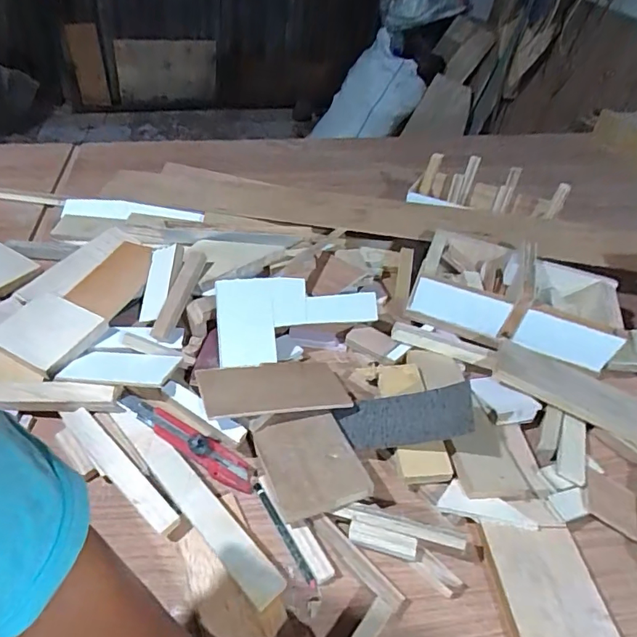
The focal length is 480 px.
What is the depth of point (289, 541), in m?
0.48
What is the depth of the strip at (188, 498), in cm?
50.0
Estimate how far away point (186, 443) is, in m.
0.53
